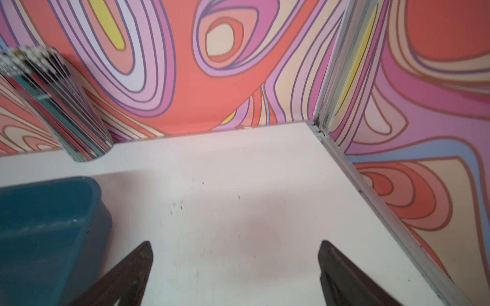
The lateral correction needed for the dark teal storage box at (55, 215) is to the left.
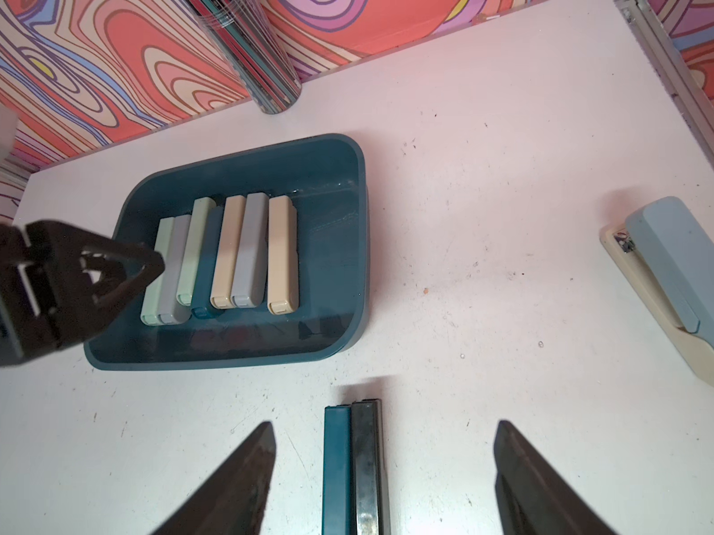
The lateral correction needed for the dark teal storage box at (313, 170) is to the left.
